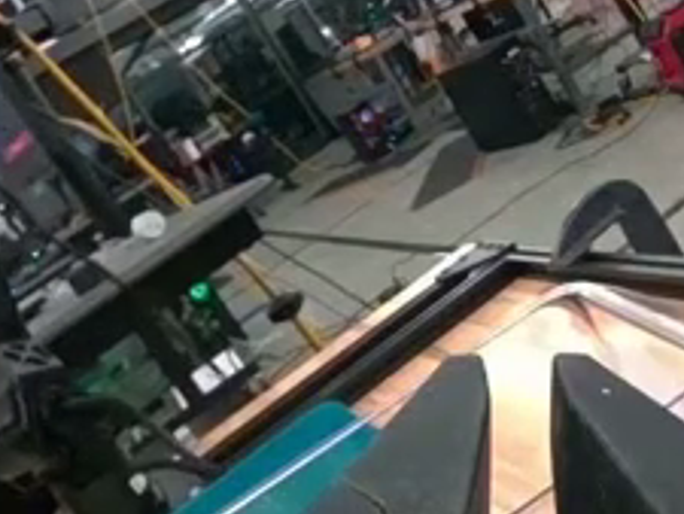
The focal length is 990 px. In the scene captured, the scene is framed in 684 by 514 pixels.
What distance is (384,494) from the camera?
73mm

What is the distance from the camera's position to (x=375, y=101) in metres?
5.26

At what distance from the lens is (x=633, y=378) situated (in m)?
0.55

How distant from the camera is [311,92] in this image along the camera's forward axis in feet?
17.23

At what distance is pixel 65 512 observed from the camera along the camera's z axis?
31.34 inches

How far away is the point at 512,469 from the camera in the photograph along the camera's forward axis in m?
0.54

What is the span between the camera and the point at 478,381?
0.321 ft

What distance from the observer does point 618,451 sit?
0.264 ft

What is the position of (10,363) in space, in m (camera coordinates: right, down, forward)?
(-0.230, 0.074, 0.716)

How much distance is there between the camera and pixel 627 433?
0.08 meters
